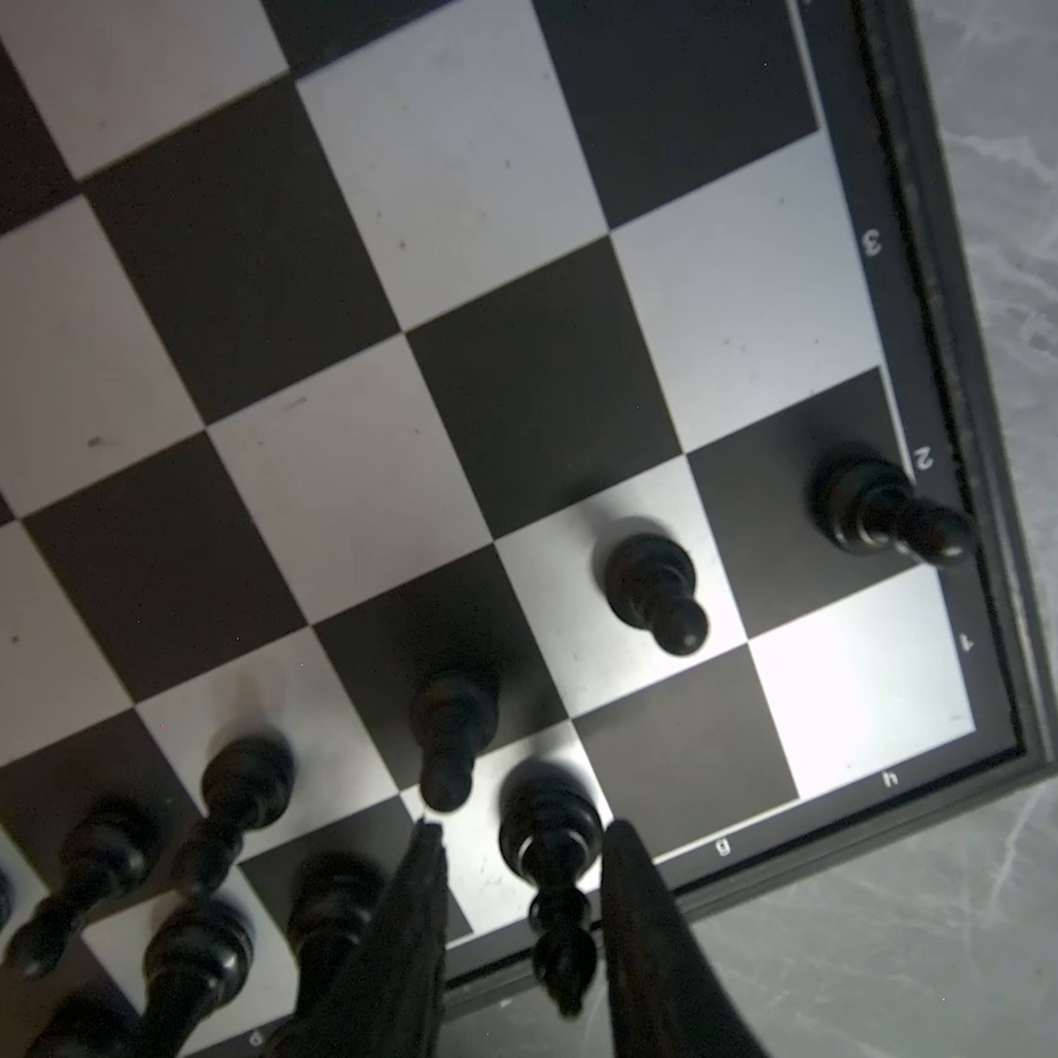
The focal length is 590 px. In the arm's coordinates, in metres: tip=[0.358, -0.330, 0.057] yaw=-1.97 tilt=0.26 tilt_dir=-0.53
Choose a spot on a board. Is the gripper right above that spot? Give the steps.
Board: at (262, 321)
Going straight down, the gripper lands at: (518, 793)
Offset right in the picture ≈ -0.040 m
Offset up in the picture ≈ 0.079 m
Picture right, in the arm's axes = (cos(yaw), sin(yaw)) = (cos(-1.97), sin(-1.97)) = (-0.389, -0.921)
Picture up, in the arm's axes = (-sin(yaw), cos(yaw)) = (0.921, -0.389)
Move = offset right × picture right + offset up × picture up = -0.040 × (-0.389, -0.921) + 0.079 × (0.921, -0.389) = (0.088, 0.006) m
Goal = tip + move = (0.358, -0.330) + (0.088, 0.006) = (0.446, -0.324) m
Length of the move = √(0.088² + 0.006²) = 0.088 m
Lined up (within 0.02 m)? 0.088 ≥ 0.02, so no
